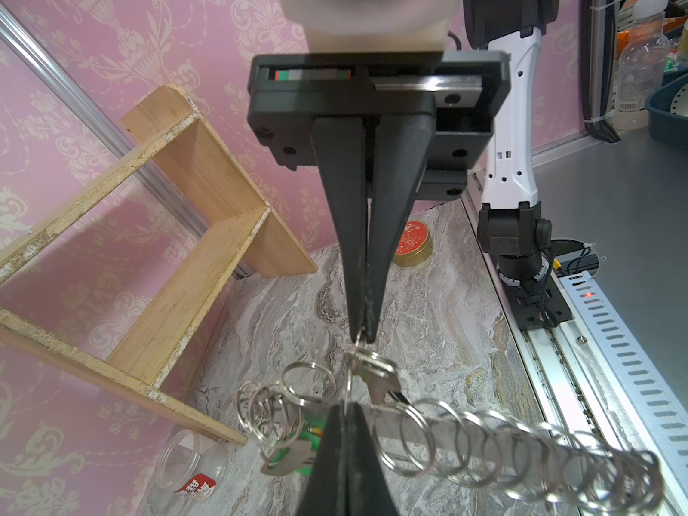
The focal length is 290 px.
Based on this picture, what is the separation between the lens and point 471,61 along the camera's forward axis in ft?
0.34

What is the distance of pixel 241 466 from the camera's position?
0.51 m

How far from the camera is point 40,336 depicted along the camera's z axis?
1.073ft

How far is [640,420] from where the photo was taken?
12.43 inches

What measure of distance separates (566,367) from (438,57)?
428mm

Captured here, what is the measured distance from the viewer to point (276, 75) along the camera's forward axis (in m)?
0.11

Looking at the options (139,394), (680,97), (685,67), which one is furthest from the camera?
(685,67)

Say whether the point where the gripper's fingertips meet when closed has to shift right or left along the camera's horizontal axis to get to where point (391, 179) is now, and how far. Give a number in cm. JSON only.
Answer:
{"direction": "right", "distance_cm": 1.7}

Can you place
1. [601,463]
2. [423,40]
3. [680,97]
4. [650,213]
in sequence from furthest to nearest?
[680,97]
[650,213]
[423,40]
[601,463]

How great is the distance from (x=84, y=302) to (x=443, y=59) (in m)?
0.76

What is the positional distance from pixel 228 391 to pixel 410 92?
0.69m

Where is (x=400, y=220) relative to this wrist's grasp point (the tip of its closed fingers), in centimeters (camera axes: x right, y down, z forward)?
(2.1, -6.2, 1.1)

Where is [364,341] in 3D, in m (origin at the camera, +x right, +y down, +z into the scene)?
(0.008, 0.030, 0.114)

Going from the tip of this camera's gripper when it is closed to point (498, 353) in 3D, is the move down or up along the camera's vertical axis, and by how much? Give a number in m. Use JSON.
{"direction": "down", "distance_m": 0.083}

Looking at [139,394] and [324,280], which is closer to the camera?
[139,394]

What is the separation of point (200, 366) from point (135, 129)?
53.4cm

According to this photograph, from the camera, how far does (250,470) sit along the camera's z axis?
19.78 inches

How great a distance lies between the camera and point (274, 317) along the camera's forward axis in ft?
2.41

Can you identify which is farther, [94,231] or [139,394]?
[94,231]

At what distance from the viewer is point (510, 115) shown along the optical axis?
351 millimetres

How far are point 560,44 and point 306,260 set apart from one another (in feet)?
2.21

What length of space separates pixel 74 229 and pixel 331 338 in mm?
578

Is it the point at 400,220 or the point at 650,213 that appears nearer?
the point at 400,220

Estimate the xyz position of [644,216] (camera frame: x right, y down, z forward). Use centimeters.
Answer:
(47.5, -6.1, 45.0)

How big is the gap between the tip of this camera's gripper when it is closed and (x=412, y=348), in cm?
43.4

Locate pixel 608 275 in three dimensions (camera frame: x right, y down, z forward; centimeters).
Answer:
(39.1, 2.4, 42.3)

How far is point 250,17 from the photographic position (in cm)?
55.0
